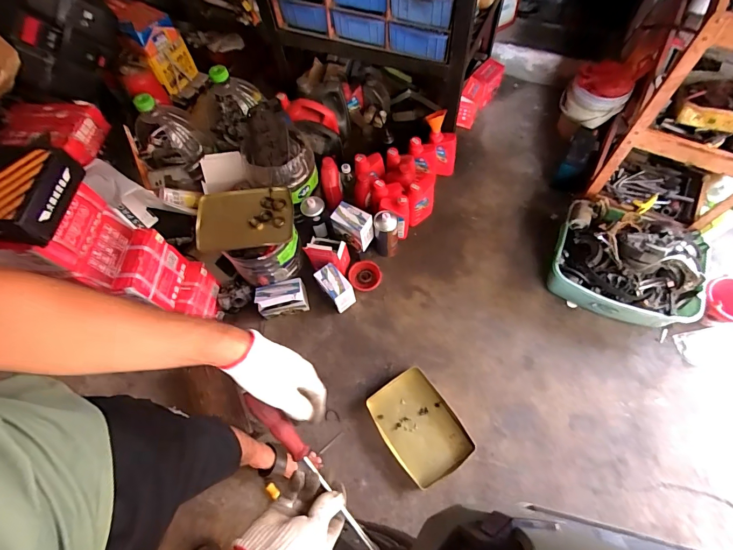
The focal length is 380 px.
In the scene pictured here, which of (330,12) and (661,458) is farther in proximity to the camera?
(330,12)

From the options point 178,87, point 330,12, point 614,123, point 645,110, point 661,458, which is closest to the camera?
point 645,110

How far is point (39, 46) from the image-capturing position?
49.49 inches

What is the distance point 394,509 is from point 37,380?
0.996 m

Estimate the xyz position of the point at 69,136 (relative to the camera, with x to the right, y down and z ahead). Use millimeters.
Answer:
(-1006, -467, 1278)

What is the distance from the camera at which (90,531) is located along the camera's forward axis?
42.8 centimetres

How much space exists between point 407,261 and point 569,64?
125.4 centimetres

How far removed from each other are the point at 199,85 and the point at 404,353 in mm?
1459

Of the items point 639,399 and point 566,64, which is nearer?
point 639,399

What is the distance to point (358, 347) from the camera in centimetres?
136.1

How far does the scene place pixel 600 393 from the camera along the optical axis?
1248 millimetres

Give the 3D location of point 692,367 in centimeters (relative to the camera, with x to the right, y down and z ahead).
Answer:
(108.4, 30.7, 125.6)

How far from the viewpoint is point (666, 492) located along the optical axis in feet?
3.687

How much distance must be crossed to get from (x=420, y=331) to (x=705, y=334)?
38.34 inches

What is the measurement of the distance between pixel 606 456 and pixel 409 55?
1439mm

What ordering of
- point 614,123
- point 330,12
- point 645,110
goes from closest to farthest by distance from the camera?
1. point 645,110
2. point 330,12
3. point 614,123

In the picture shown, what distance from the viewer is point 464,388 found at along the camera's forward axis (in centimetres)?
128.2

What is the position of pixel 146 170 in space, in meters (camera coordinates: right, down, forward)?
(-0.805, -0.380, 1.379)

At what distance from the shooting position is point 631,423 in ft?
3.936

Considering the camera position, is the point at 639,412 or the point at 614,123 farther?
the point at 614,123

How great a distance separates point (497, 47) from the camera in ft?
5.832

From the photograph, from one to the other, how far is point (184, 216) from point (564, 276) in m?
1.366

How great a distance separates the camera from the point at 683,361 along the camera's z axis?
1271 millimetres
